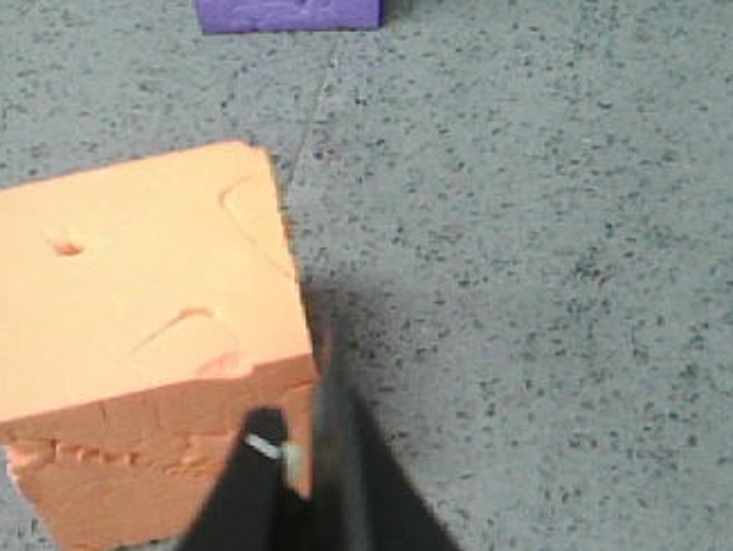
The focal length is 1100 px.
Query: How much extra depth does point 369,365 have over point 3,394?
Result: 70 mm
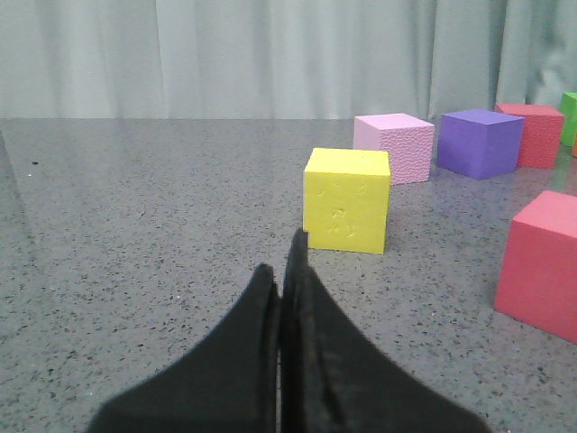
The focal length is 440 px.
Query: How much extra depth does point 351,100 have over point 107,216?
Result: 359 mm
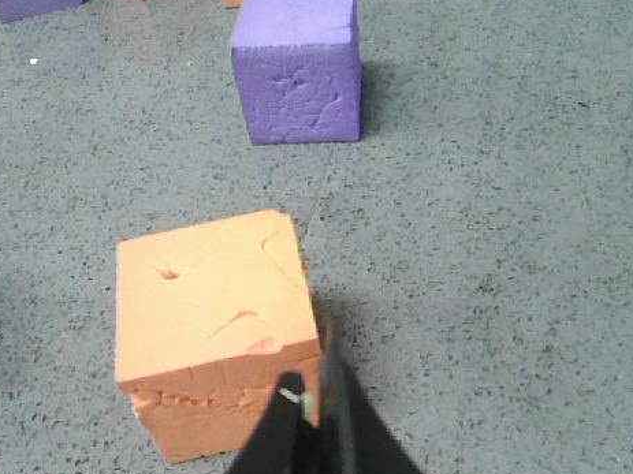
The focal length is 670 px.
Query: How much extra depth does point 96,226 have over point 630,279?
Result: 53 mm
